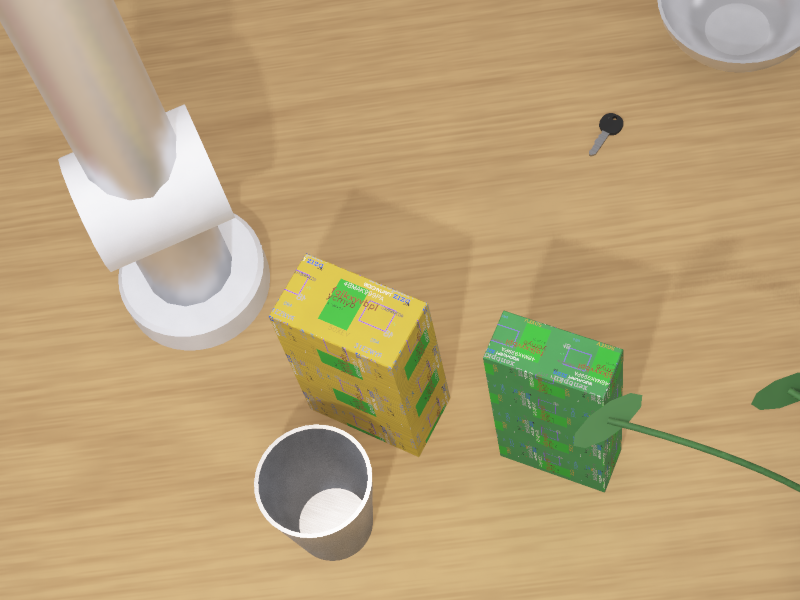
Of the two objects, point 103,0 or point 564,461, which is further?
point 564,461

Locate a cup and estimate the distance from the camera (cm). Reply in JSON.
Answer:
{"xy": [317, 490], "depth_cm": 119.0}

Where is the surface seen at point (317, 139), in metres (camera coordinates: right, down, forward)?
(-0.073, -0.142, 1.346)

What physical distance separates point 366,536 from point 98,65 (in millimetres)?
409

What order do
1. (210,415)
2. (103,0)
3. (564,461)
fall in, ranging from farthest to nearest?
(210,415) → (564,461) → (103,0)

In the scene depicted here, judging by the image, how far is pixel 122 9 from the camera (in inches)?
56.64

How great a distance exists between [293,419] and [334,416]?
1.43 inches

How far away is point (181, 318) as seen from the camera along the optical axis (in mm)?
1242

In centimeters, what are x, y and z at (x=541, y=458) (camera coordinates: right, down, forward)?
(10.7, 12.0, 115.8)

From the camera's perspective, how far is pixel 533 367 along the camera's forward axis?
101.9cm

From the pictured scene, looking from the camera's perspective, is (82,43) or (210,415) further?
(210,415)

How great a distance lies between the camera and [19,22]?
0.951m

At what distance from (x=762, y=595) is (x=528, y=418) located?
0.720 ft

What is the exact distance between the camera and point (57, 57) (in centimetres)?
97.5

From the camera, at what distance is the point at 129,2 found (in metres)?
1.441

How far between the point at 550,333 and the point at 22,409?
48.0cm

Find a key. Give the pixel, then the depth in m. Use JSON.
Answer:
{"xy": [607, 130], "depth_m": 1.309}

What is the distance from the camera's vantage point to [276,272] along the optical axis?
1.291 metres

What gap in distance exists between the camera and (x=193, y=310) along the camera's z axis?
124.4cm
